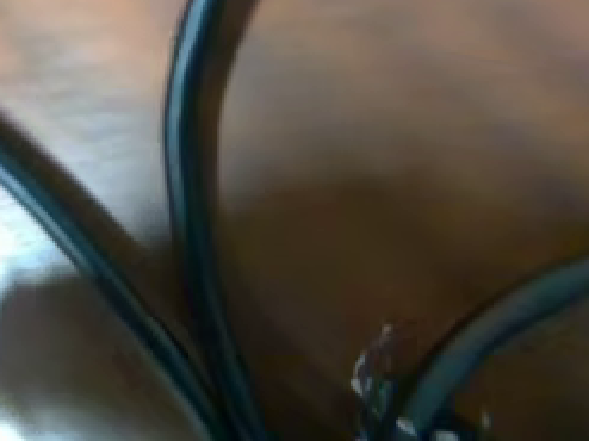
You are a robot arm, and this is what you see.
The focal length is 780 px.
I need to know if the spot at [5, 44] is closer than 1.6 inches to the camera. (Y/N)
N

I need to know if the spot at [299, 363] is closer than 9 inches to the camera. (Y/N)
Y

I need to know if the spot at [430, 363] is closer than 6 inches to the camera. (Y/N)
Y

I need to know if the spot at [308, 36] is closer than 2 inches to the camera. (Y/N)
N

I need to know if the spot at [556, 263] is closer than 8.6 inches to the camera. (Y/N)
Y

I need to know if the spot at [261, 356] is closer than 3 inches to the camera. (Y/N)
N

